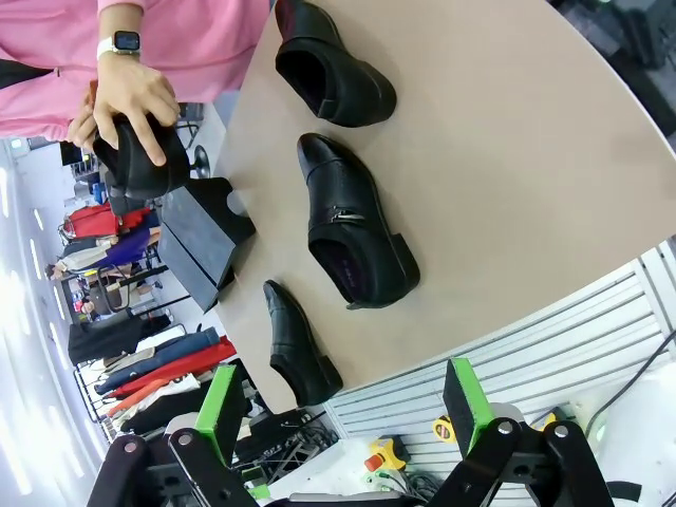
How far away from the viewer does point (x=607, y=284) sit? approx. 0.417 m
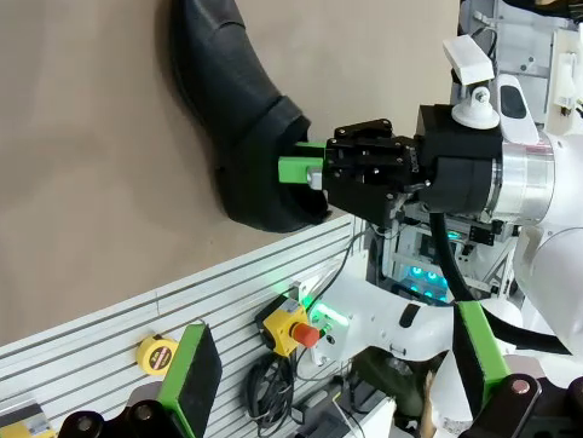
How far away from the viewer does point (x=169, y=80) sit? approx. 0.376 m
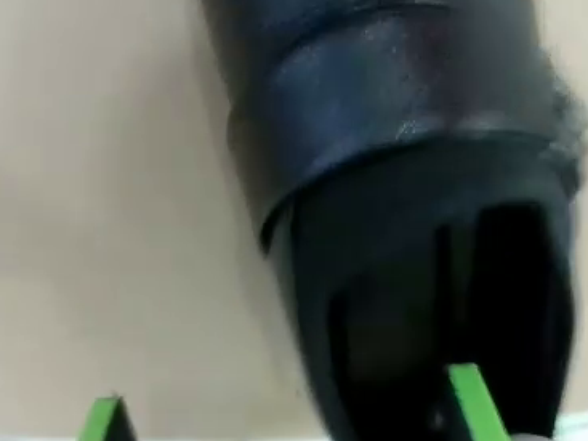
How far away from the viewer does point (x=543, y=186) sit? approx. 0.107 m
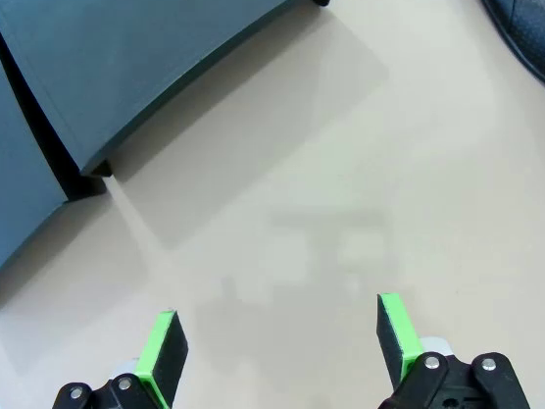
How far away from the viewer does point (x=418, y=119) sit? approx. 0.240 m
